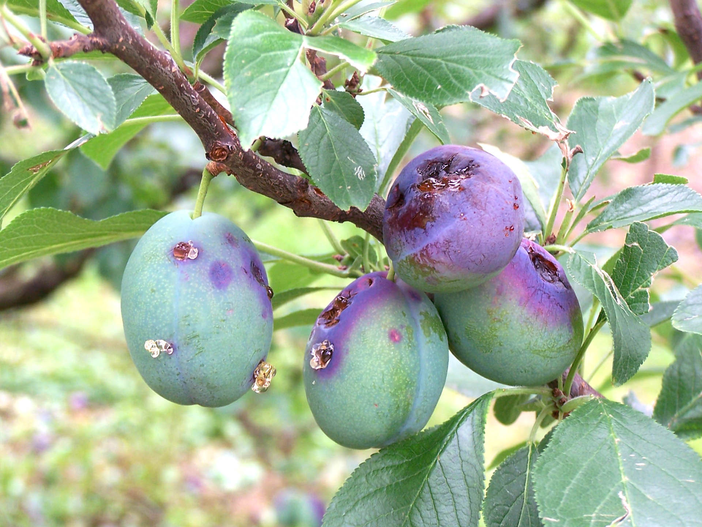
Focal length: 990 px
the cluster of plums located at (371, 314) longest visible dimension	111 millimeters
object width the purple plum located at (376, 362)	36 millimeters
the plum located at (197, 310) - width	36 millimeters
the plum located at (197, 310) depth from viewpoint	236 millimeters
